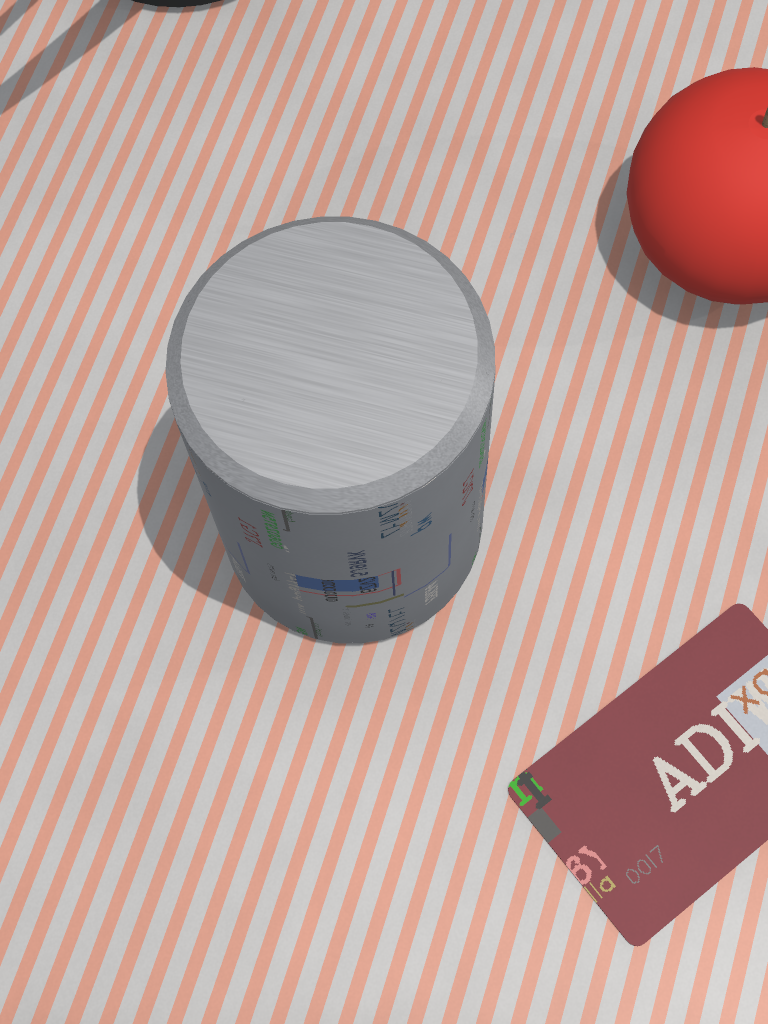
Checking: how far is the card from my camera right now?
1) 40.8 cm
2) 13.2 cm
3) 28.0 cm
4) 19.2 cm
1
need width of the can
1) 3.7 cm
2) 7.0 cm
2
